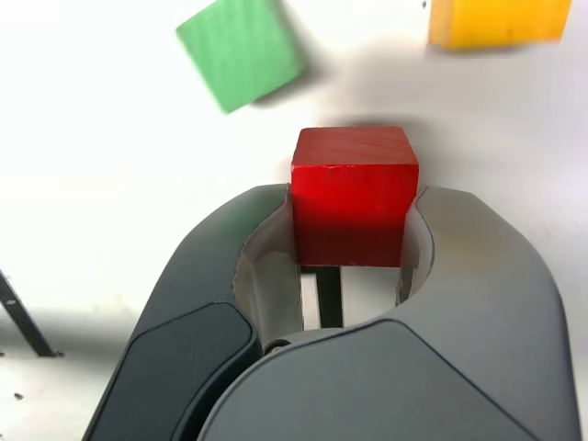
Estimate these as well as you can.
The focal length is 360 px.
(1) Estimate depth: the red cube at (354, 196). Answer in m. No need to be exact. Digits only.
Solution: 0.11
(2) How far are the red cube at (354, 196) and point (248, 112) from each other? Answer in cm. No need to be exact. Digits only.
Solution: 11
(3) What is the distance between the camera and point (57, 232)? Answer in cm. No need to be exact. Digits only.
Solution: 26
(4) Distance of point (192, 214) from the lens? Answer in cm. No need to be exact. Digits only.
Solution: 24
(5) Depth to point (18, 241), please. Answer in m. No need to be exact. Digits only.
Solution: 0.26
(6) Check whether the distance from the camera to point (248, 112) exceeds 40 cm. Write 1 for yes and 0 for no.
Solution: 0
